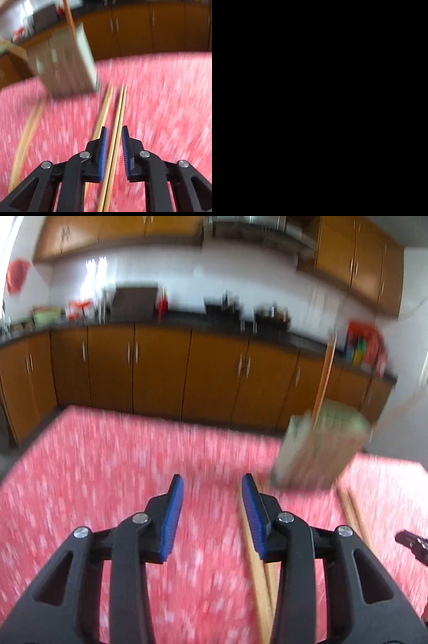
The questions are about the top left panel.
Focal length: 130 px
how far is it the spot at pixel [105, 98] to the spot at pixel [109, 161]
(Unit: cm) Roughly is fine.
14
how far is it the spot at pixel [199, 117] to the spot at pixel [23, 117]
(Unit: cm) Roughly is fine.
42
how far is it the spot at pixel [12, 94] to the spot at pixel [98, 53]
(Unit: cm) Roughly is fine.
112
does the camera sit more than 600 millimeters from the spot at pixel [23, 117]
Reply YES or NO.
NO
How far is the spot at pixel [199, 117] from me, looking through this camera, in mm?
183
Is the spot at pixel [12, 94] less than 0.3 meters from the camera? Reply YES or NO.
NO
